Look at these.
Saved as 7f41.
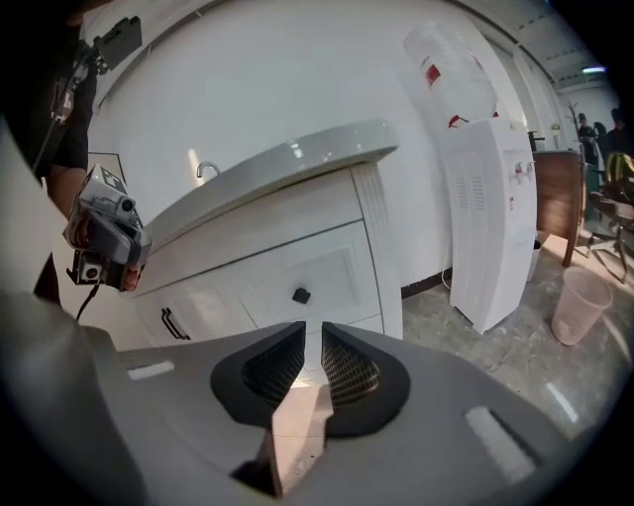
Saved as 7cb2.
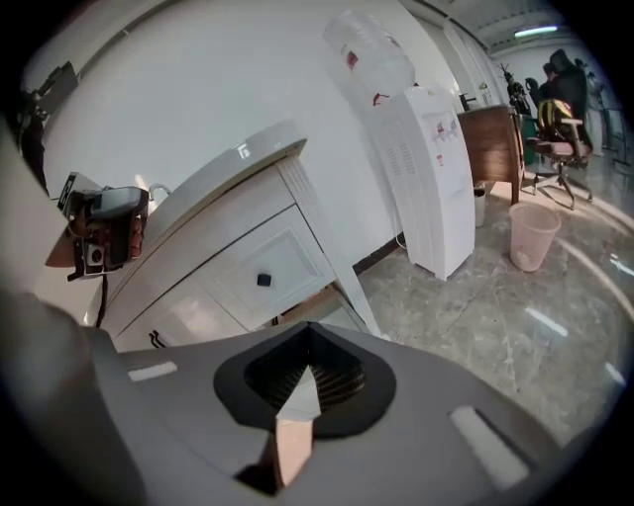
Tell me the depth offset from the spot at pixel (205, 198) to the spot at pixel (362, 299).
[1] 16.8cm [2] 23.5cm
[2] 23.5cm
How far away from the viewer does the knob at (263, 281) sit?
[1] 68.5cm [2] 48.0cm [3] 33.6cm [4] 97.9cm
[3] 33.6cm
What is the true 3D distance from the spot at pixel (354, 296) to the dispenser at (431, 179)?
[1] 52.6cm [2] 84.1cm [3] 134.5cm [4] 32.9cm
[1] 52.6cm
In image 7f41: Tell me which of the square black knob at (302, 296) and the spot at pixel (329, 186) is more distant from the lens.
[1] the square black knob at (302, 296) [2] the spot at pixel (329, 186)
[1] the square black knob at (302, 296)
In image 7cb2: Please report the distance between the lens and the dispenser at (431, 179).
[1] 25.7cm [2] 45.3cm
[2] 45.3cm
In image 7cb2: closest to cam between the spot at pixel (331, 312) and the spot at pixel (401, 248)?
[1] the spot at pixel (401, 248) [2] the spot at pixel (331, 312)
[2] the spot at pixel (331, 312)
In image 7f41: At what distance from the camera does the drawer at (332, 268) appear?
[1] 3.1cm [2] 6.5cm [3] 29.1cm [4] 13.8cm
[3] 29.1cm
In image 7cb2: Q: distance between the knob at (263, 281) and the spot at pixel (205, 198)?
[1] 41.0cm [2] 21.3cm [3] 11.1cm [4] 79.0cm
[2] 21.3cm
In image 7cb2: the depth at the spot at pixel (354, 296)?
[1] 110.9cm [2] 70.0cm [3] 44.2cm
[3] 44.2cm
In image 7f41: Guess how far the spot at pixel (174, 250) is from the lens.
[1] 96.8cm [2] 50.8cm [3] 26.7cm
[3] 26.7cm
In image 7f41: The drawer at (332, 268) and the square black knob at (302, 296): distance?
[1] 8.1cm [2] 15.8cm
[1] 8.1cm
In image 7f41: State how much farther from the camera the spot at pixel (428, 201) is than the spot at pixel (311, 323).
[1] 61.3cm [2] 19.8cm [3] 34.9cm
[3] 34.9cm
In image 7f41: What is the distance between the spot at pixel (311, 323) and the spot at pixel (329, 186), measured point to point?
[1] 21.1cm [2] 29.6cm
[2] 29.6cm
